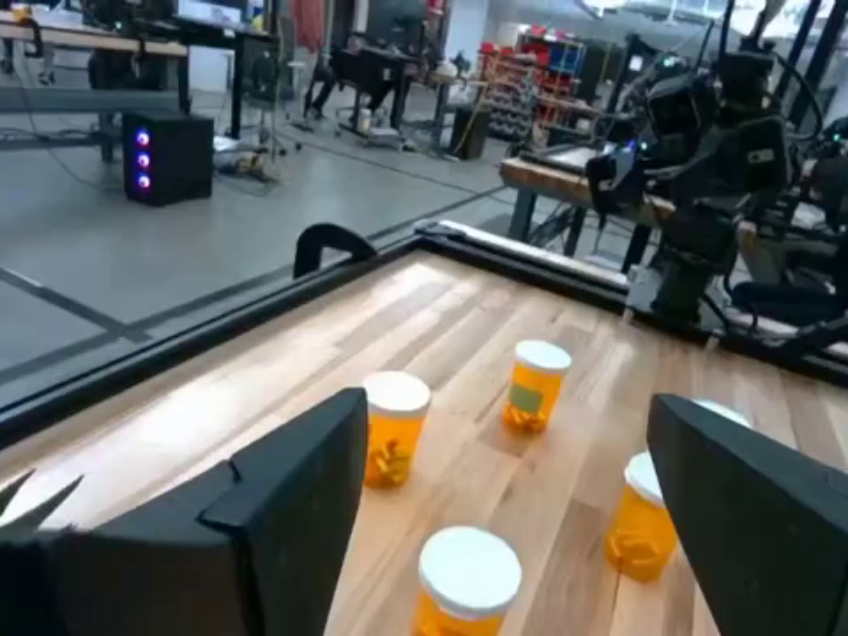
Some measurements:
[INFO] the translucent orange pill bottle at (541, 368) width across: 37 mm
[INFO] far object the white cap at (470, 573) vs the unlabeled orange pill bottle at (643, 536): the unlabeled orange pill bottle
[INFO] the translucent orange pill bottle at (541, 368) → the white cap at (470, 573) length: 212 mm
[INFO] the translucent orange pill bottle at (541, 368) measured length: 73 mm
